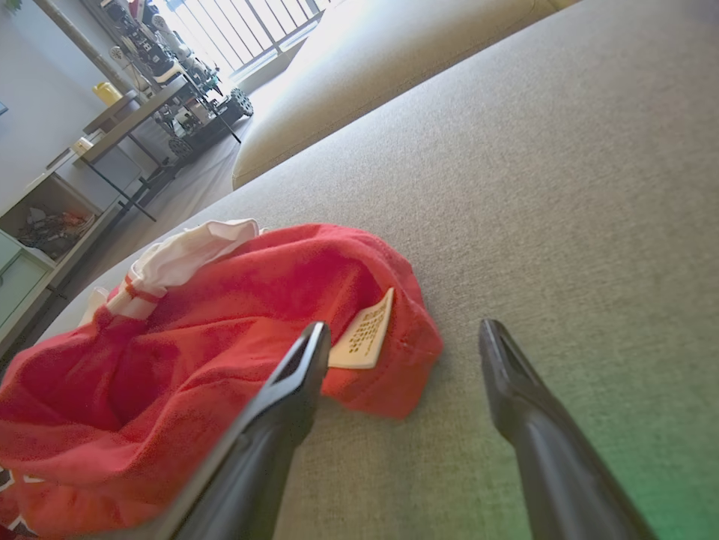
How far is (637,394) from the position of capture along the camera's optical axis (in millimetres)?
88

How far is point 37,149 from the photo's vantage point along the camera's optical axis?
260.2cm

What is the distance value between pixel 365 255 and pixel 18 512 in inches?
8.45

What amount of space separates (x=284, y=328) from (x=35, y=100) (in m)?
3.536

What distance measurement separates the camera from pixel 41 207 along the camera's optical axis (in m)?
2.409

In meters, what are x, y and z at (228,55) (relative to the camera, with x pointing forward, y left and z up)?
(3.778, 1.230, 2.033)

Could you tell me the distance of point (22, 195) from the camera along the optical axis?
2105mm

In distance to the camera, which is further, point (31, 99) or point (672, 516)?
point (31, 99)

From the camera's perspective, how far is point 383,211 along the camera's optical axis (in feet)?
0.670

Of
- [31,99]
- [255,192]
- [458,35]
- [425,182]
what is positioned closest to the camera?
[425,182]

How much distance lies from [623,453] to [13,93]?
11.834ft

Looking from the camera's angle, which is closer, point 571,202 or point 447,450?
point 447,450

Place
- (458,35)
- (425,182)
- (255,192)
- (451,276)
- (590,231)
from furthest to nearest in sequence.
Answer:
(458,35) > (255,192) > (425,182) > (451,276) > (590,231)

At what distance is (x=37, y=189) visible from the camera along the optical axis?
7.635 ft

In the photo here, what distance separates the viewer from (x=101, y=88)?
2798 millimetres

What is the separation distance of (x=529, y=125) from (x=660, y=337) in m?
0.128

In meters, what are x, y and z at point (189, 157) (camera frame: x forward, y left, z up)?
(2.967, 1.266, 0.837)

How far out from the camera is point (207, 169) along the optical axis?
2.484 meters

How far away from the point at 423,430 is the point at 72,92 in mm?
3813

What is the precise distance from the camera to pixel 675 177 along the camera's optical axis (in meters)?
0.119

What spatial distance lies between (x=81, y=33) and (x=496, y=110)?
3783 millimetres

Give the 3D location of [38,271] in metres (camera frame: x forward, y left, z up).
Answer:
(2.039, 1.658, -0.009)

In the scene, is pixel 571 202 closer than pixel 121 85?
Yes
